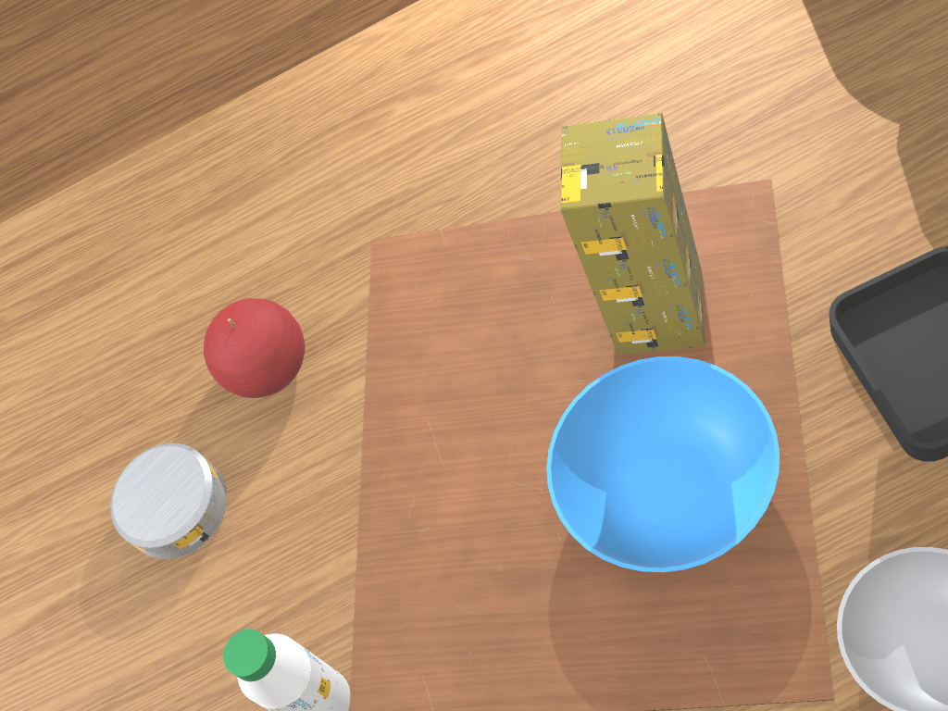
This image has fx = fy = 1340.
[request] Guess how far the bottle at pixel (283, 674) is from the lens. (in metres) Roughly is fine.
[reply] Roughly 0.85 meters from the viewpoint.
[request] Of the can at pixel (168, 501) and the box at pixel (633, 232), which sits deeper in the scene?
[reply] The can, I'd say.
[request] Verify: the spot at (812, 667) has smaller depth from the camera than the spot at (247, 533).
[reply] yes
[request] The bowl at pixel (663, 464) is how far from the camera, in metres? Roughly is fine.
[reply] About 0.95 meters.
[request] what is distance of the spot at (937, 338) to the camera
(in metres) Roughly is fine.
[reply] Depth: 0.94 meters.
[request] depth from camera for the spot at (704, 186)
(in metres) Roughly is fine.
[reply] It's about 1.05 meters away.
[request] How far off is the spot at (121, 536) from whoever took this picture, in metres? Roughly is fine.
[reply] That's 1.02 meters.
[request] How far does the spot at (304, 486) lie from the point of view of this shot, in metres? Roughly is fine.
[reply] About 1.03 meters.
